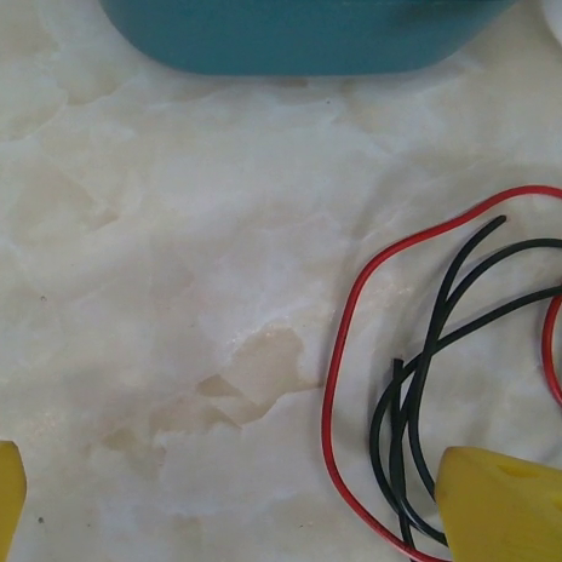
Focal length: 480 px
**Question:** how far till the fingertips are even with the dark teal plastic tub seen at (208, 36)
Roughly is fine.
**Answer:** 8 cm.

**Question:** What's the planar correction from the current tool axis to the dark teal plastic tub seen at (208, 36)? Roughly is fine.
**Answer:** Left: 1 cm, up: 8 cm.

